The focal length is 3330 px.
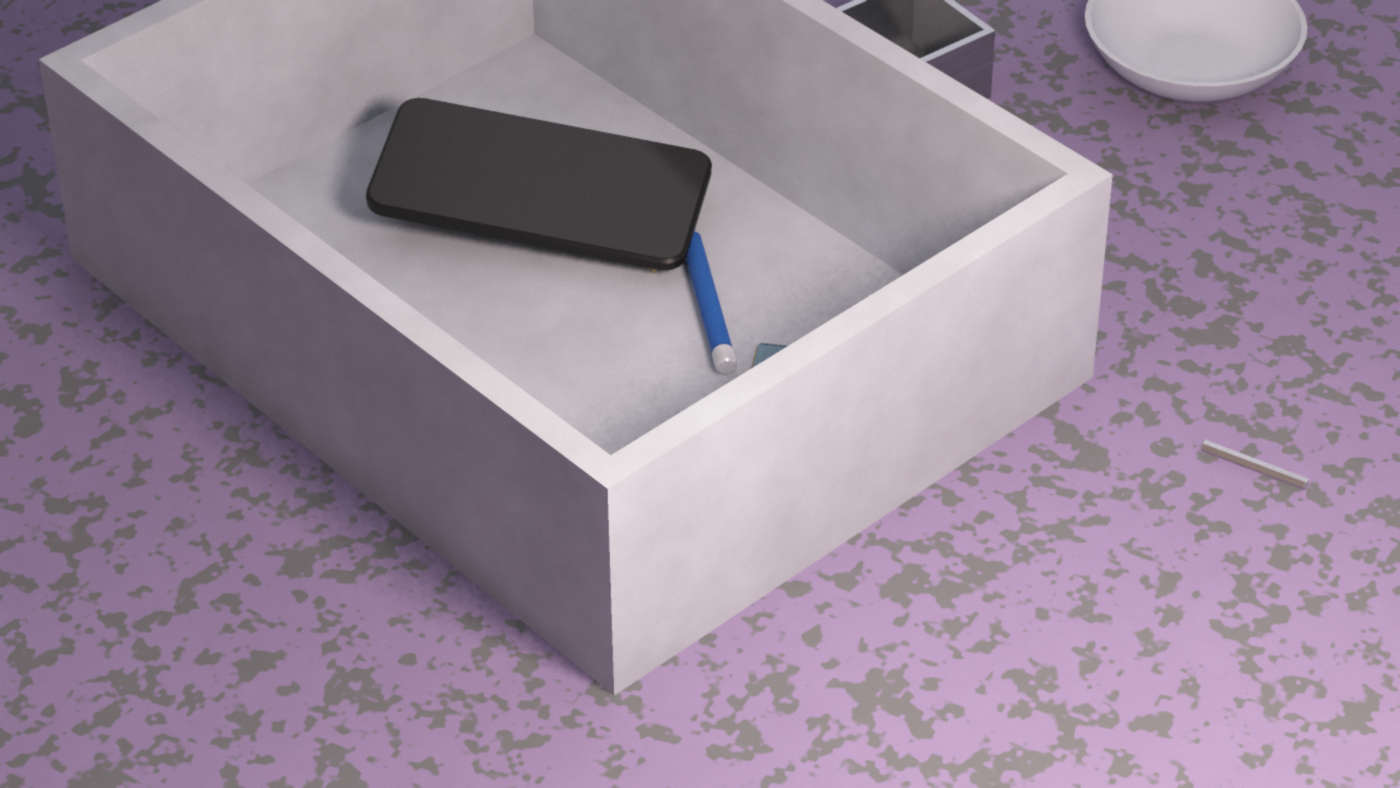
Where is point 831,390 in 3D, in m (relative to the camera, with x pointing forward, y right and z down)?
(1.412, 0.056, -0.001)

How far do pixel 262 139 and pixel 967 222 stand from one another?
1.189 feet

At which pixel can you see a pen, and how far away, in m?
(710,307), 1.583 m

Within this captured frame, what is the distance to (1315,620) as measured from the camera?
1444 mm

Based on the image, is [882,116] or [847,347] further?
[882,116]

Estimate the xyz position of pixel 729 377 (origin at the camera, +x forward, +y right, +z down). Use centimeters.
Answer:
(156.1, 1.4, -0.8)

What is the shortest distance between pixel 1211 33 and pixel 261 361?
0.557m

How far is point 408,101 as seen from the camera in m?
1.662

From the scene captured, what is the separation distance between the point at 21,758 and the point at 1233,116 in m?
0.710

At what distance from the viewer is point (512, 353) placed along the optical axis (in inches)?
61.98

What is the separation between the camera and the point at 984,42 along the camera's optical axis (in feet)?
5.580

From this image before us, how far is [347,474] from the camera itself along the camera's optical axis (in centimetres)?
151.0

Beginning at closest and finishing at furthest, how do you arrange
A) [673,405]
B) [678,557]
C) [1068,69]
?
[678,557]
[673,405]
[1068,69]

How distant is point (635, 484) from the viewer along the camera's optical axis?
1.345 m

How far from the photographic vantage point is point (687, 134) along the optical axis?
1.702 meters

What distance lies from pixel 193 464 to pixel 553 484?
0.232 m

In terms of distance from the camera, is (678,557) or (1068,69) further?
(1068,69)

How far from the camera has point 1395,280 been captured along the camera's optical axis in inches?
63.63
